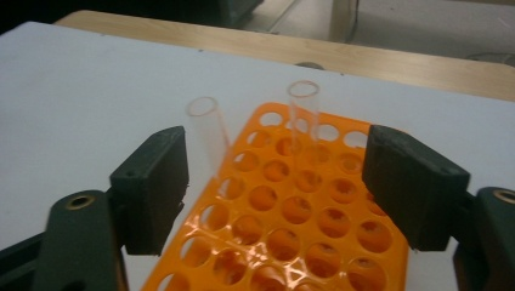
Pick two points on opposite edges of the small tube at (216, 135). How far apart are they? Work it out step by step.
Physical span: about 1.3 cm
Endpoints: (203, 141), (226, 132)
Span in the image = sqrt((226 - 203)^2 + (141 - 132)^2) = 25 px
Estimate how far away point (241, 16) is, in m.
1.701
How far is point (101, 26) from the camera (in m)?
0.512
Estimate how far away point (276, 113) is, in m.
0.219
